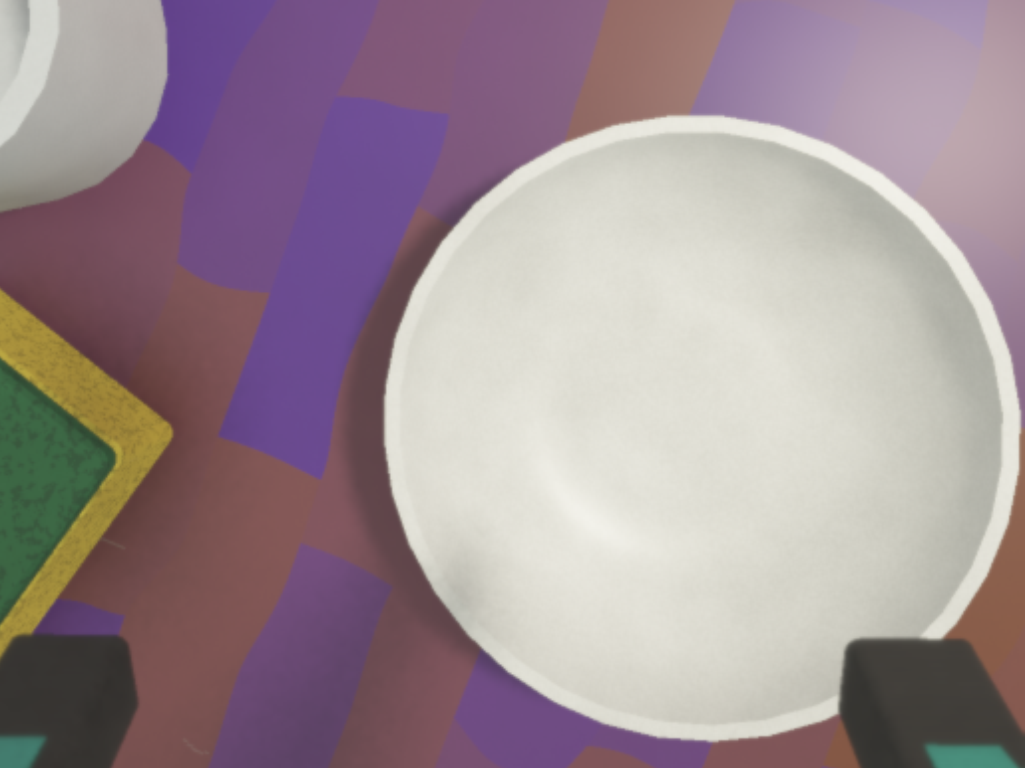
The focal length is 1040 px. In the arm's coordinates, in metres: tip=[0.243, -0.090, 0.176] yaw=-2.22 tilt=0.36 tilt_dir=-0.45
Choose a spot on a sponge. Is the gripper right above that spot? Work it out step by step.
Sponge: pixel (2, 484)
Going straight down, the gripper lands at: (548, 417)
Gap right in the image ≈ -0.111 m
Gap up in the image ≈ -0.010 m
Image right, in the arm's axes = (cos(yaw), sin(yaw)) = (cos(-2.22), sin(-2.22)) = (-0.605, -0.797)
Image up, in the arm's axes = (-sin(yaw), cos(yaw)) = (0.797, -0.605)
Move = gap right · image right + gap up · image up = -0.111 · (-0.605, -0.797) + (-0.010) · (0.797, -0.605) = (0.059, 0.095) m
New position = tip + move = (0.243, -0.090) + (0.059, 0.095) = (0.302, 0.005) m
Distance to move = √(0.059² + 0.095²) = 0.112 m
Lined up (within 0.02 m)? 0.112 ≥ 0.02, so no
